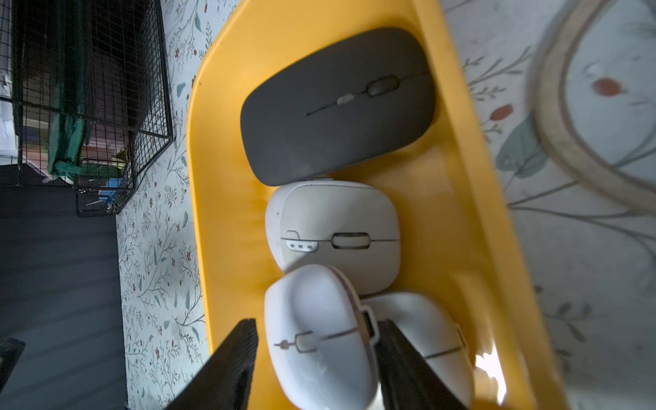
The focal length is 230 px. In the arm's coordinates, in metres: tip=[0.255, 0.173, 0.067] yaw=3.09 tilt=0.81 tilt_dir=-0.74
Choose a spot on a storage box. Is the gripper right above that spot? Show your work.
Storage box: pixel (219, 177)
Where the gripper would land: (319, 331)
Gap right in the picture ≈ -0.110 m
Gap up in the picture ≈ 0.067 m
Picture right, in the arm's axes = (cos(yaw), sin(yaw)) = (cos(3.09), sin(3.09)) = (-0.999, 0.052)
Picture up, in the arm's axes = (-sin(yaw), cos(yaw)) = (-0.052, -0.999)
Move = gap right × picture right + gap up × picture up = -0.110 × (-0.999, 0.052) + 0.067 × (-0.052, -0.999) = (0.106, -0.073) m
New position = tip + move = (0.255, 0.173) + (0.106, -0.073) = (0.361, 0.100) m
Distance to move = √(0.106² + (-0.073)²) = 0.129 m
Lined up (within 0.02 m)? 0.129 ≥ 0.02, so no
